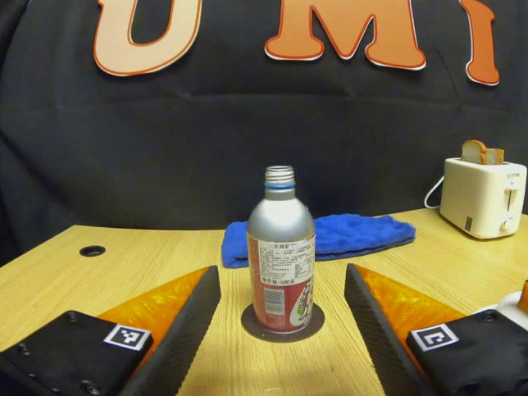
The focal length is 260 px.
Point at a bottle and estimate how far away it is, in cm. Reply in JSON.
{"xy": [279, 230], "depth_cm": 19.3}
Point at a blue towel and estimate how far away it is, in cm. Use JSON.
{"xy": [352, 234], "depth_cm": 42.4}
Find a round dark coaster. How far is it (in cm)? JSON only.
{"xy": [250, 325], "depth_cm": 22.2}
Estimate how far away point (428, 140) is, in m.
0.54
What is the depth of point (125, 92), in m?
0.46
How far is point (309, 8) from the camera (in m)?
0.46
